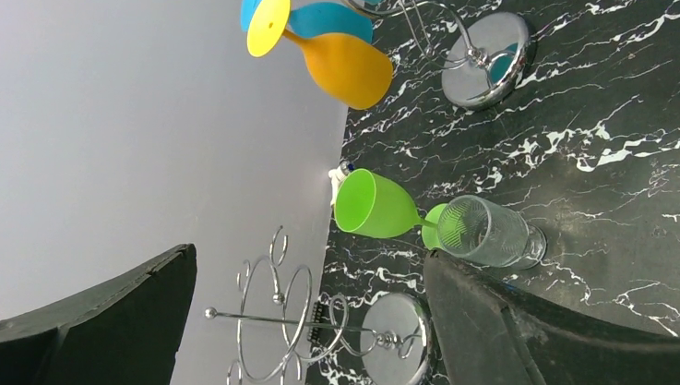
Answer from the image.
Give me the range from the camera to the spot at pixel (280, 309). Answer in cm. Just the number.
76.1

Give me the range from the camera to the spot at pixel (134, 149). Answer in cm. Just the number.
64.4

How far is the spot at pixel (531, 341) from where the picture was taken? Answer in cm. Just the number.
7.8

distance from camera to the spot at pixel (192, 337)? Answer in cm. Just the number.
66.1

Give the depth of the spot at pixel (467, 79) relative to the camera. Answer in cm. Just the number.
61.2

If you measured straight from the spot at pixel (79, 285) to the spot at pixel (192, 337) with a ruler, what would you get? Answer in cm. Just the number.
19.8

